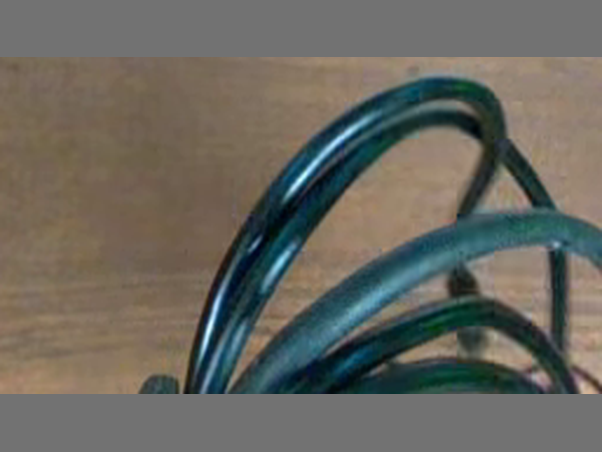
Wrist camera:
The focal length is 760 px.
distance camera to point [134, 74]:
41.6 centimeters.
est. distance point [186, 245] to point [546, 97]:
24.4 centimeters.
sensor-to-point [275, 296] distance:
38.9 centimeters.
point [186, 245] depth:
38.7 centimeters.
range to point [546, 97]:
47.6 centimeters.
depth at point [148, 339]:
36.6 centimeters.
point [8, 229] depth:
36.9 centimeters.
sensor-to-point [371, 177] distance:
42.6 centimeters.
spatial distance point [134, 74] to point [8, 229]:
11.2 centimeters.
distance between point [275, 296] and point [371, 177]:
8.9 centimeters.
